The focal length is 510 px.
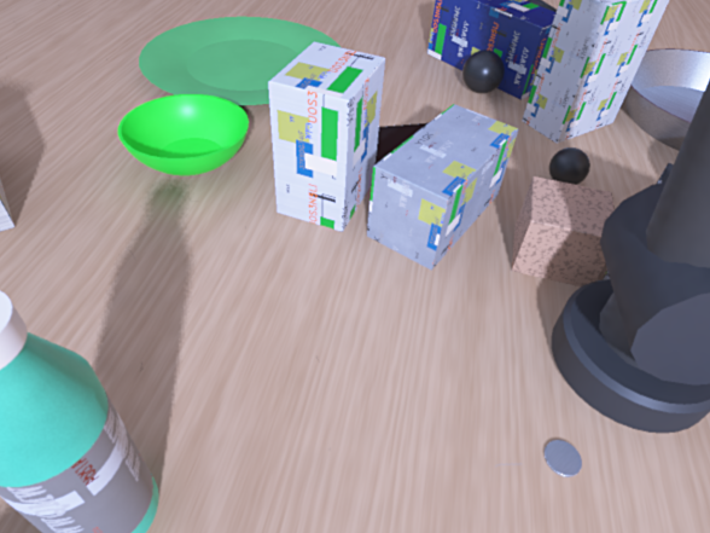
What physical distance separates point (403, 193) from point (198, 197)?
204 millimetres

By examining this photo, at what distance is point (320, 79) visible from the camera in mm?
393

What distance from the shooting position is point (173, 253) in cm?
43.5

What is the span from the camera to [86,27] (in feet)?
2.420

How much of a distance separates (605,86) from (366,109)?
0.319 m

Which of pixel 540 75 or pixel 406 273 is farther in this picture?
pixel 540 75

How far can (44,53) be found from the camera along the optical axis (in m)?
0.673

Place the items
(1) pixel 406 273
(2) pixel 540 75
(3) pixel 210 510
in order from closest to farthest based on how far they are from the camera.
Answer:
(3) pixel 210 510 → (1) pixel 406 273 → (2) pixel 540 75

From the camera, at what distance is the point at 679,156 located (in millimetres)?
267

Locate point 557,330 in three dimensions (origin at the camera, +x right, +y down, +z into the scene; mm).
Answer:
(149, 47, 377)

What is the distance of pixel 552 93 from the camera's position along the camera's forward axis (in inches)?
22.50

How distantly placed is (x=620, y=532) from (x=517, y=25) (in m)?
0.551

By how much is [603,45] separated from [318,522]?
51.2cm

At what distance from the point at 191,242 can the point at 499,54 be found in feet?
1.517

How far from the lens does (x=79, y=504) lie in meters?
0.227

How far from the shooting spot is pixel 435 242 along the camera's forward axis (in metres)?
0.415

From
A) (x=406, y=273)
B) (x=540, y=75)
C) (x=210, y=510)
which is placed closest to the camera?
(x=210, y=510)

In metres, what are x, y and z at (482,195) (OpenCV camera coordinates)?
(0.116, -0.065, 0.463)

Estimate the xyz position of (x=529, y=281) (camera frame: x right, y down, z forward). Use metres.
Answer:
(0.149, 0.012, 0.436)

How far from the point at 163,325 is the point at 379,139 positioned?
306 millimetres

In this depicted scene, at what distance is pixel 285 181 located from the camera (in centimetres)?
44.9

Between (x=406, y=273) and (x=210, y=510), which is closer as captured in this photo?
(x=210, y=510)
